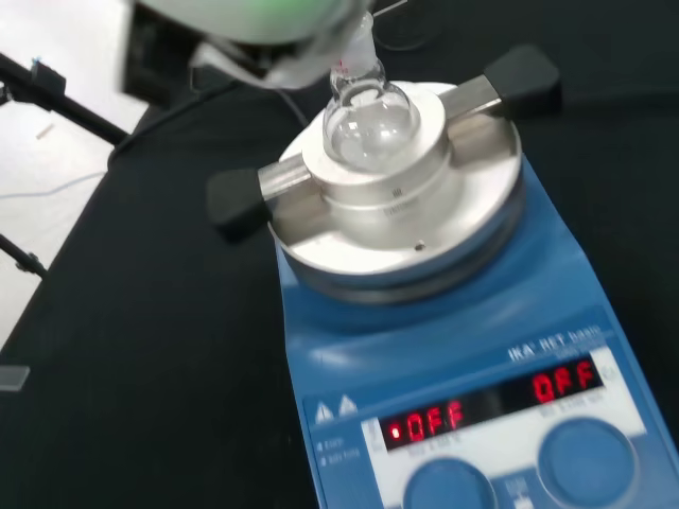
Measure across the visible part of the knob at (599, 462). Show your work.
Actual span ≈ 4.0 cm
Edges: (538, 462), (633, 462)
Span in pixels = 633 − 538 = 95 px
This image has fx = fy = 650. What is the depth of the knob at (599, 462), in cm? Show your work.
Distance = focal length × actual span ÷ span in pixels = 650 × 4.0 ÷ 95 = 27.4 cm
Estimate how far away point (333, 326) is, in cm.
34.9
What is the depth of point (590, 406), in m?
0.30
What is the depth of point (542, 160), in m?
0.44
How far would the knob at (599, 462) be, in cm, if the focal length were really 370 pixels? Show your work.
Distance = focal length × actual span ÷ span in pixels = 370 × 4.0 ÷ 95 = 15.6 cm
